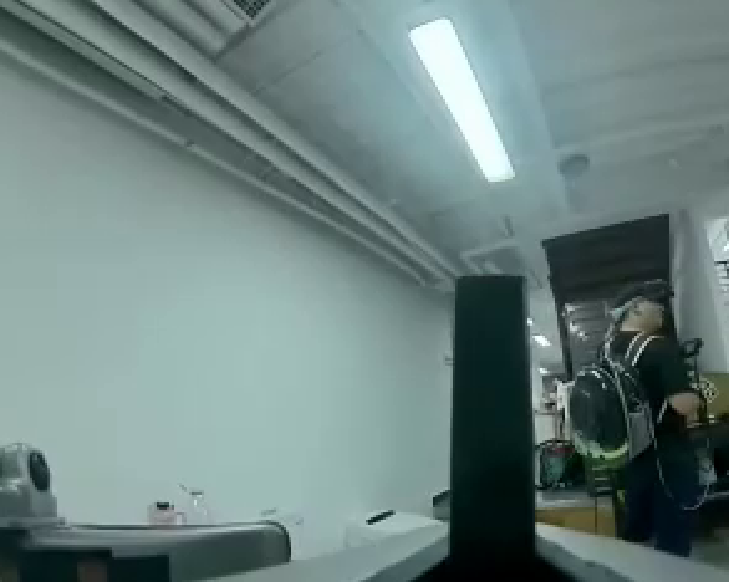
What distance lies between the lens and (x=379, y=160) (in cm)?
257.4

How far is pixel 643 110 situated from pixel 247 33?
223.9 cm

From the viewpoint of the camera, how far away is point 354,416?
8.346 ft

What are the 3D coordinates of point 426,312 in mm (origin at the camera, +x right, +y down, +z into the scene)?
(641, 217, 3950)

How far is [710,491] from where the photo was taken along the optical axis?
1.47 m

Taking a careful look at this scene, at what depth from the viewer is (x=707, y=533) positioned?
4.768 feet

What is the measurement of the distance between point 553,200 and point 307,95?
202.9 cm

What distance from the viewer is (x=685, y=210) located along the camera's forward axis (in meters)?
2.45

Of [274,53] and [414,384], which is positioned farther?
[414,384]

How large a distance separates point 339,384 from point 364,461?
0.57 meters

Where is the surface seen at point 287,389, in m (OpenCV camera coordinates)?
(-0.450, 0.542, 2.160)

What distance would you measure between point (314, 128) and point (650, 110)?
2.08 m

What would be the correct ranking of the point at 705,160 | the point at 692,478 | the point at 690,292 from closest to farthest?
1. the point at 692,478
2. the point at 705,160
3. the point at 690,292

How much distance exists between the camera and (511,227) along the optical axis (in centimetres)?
327.7

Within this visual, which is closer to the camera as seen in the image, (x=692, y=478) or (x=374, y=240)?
(x=692, y=478)

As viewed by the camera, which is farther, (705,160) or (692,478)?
(705,160)

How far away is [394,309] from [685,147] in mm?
2738

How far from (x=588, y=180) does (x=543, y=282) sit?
1752 mm

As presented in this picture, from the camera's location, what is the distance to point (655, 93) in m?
1.68

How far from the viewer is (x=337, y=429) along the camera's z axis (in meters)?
2.38

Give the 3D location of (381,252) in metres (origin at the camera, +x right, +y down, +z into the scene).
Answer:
(0.133, -0.309, 3.080)

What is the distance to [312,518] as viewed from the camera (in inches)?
77.38

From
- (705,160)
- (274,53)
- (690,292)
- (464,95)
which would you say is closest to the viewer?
(464,95)
